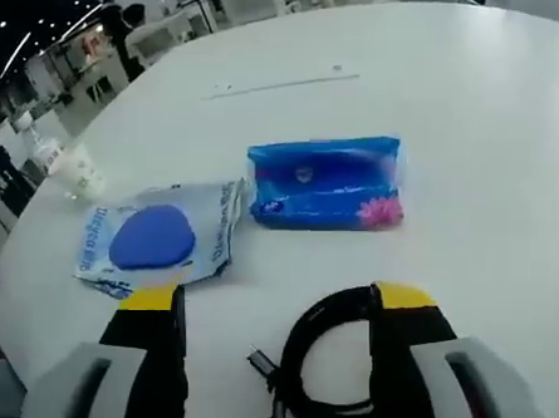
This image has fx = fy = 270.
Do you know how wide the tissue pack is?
74 millimetres

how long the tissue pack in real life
It's about 122 millimetres long.

